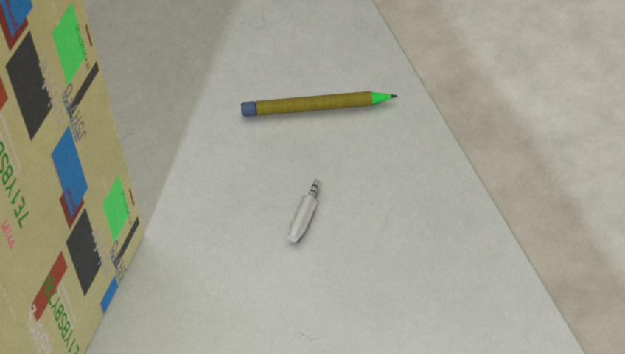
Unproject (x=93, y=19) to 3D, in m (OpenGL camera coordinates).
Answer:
(-0.133, 0.096, -0.734)

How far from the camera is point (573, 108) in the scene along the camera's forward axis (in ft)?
4.98

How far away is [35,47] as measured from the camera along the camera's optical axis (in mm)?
471

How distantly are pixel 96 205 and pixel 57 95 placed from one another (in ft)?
0.24

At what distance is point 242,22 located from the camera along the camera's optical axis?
72.4 centimetres

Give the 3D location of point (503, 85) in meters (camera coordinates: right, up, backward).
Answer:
(0.245, 0.118, -1.553)

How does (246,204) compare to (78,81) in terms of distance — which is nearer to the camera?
(78,81)

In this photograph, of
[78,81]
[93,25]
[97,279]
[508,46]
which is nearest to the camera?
[78,81]

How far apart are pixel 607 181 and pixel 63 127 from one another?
3.395 ft

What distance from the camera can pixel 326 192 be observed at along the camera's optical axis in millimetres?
633

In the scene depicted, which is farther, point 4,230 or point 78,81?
point 78,81

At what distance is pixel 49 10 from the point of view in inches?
18.75

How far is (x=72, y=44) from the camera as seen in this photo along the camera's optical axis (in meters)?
0.50

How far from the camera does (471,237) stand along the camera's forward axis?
607 mm

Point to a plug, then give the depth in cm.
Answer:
[303, 214], 61.3 cm

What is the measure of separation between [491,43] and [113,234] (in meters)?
1.10

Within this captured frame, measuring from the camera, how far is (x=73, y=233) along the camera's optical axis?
1.762 ft

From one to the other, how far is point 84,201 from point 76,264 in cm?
2.9
